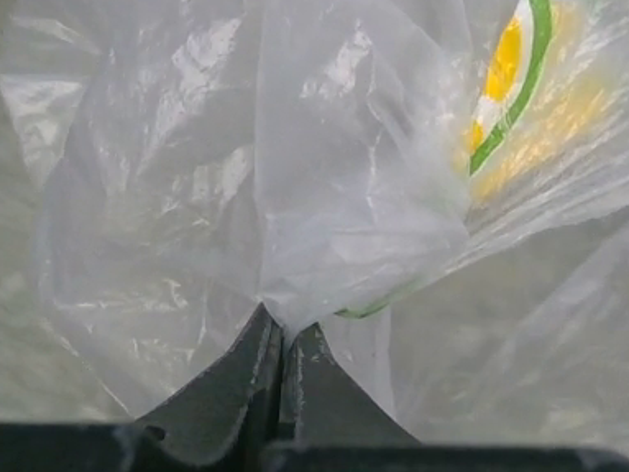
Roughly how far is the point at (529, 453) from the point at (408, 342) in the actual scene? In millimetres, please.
319 millimetres
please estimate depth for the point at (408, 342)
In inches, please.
13.7 inches
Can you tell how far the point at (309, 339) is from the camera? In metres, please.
0.123 metres
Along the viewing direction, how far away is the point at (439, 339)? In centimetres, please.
35.3 centimetres
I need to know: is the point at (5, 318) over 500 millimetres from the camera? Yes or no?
no
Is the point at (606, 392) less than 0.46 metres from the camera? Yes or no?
yes
